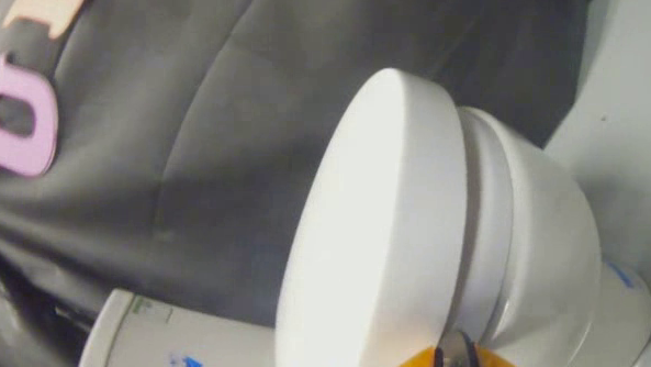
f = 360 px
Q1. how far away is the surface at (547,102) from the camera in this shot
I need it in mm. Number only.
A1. 597

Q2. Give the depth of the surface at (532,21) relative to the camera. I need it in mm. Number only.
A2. 539

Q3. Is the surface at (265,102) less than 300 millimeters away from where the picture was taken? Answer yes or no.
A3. No.

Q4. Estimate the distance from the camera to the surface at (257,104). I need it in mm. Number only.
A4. 619

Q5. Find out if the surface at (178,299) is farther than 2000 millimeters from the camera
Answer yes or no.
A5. No.

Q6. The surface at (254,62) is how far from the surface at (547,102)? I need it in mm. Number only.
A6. 558

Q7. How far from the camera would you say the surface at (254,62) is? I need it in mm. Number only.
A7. 586

